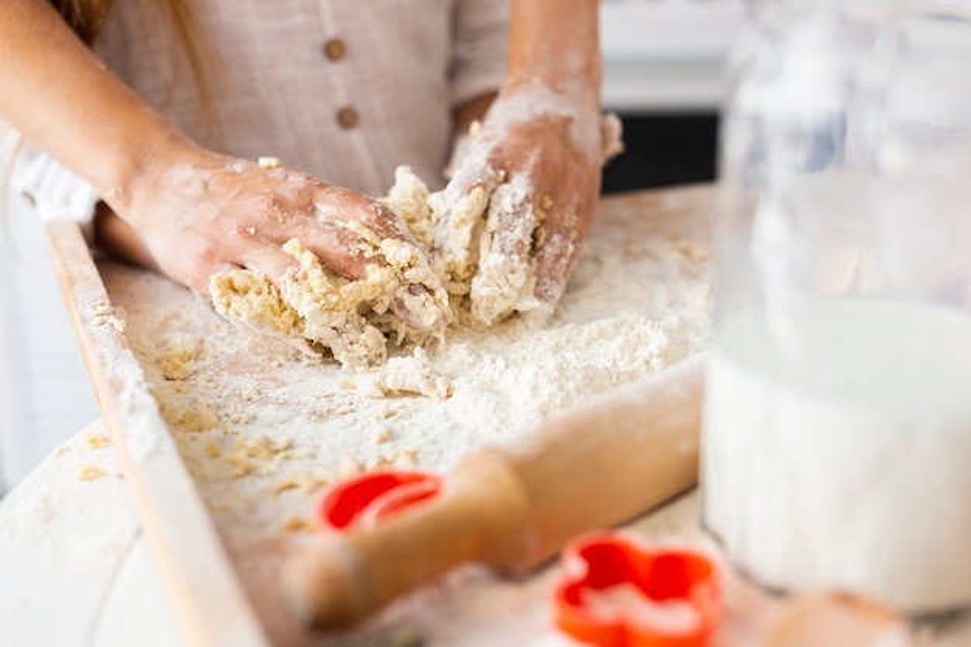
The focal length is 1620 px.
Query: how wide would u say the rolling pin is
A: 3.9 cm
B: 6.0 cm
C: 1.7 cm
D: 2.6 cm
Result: B: 6.0 cm
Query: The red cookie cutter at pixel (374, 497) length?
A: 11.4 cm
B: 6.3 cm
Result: B: 6.3 cm
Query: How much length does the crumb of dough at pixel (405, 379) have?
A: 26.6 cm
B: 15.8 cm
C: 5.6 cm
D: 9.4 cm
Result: C: 5.6 cm
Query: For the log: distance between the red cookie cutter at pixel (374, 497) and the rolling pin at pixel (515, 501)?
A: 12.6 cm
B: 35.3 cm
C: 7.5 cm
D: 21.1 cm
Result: C: 7.5 cm
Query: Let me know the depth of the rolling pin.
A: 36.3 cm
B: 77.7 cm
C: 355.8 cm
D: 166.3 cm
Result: B: 77.7 cm
